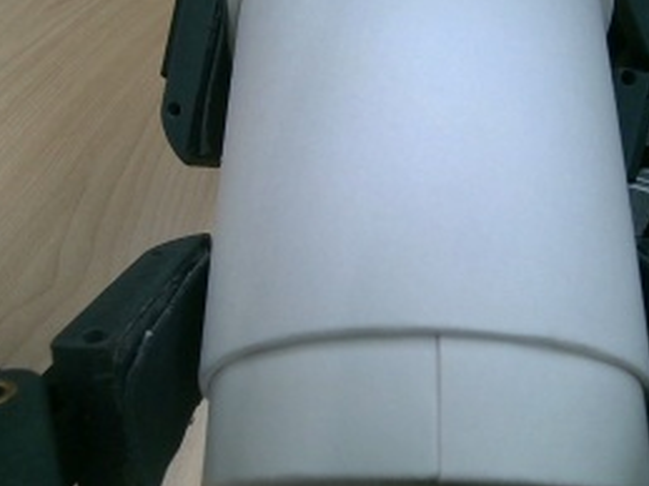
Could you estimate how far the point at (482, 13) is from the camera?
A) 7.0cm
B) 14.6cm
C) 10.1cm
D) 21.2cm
A
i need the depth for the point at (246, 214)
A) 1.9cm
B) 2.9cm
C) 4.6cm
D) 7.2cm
D
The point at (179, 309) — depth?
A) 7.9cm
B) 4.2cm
A
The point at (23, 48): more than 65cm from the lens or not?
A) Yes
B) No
B
